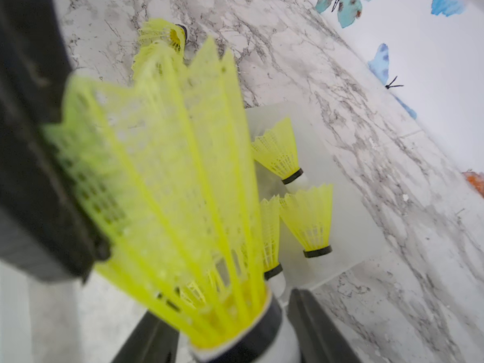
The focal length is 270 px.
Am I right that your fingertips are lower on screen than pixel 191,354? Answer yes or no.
No.
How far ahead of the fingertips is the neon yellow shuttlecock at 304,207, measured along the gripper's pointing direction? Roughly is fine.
0.14 meters.
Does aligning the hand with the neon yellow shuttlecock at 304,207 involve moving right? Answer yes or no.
Yes.
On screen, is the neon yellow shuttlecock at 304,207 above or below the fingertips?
Above.
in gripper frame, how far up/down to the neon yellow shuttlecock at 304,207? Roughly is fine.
0.07 meters down.
